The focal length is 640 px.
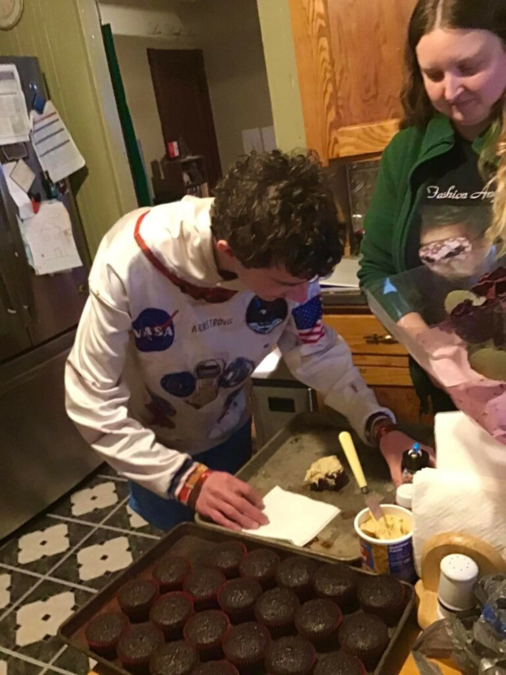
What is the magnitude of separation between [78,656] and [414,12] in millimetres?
1898

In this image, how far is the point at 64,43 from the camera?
8.45 feet

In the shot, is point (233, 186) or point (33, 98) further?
point (33, 98)

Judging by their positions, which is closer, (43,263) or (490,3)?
(490,3)

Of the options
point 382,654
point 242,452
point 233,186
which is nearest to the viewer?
point 382,654

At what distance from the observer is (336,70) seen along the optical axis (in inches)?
79.0

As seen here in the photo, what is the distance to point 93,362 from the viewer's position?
1108mm

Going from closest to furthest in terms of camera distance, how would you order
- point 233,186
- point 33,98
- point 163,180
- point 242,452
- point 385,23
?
1. point 233,186
2. point 242,452
3. point 385,23
4. point 33,98
5. point 163,180

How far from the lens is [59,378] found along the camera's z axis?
2623mm

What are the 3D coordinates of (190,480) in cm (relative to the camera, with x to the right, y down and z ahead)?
(-11, 24, 109)

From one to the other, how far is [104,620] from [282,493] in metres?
0.38

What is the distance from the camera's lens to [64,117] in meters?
2.70

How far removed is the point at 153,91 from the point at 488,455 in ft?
12.3

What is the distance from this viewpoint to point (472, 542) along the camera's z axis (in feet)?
2.38

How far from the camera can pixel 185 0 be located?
3988 millimetres

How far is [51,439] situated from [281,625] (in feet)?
6.59

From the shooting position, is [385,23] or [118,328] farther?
[385,23]

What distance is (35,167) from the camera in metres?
2.47

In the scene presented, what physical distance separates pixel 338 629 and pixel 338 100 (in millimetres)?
1700

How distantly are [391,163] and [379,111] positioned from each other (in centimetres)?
84

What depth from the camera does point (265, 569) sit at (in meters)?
0.87

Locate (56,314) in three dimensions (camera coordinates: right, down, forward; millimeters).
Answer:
(-796, -92, 2582)

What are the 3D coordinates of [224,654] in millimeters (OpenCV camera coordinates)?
(-35, 388, 777)
